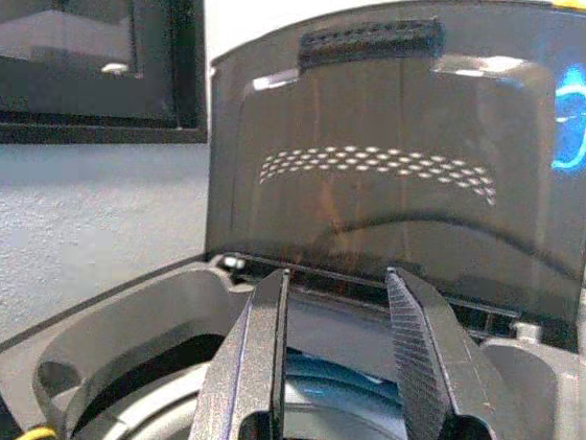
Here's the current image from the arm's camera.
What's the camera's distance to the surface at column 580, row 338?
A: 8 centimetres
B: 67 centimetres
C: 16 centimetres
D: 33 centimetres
D
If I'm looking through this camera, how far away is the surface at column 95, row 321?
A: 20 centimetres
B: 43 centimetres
B
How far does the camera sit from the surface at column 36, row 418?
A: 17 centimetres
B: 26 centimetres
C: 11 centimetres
B
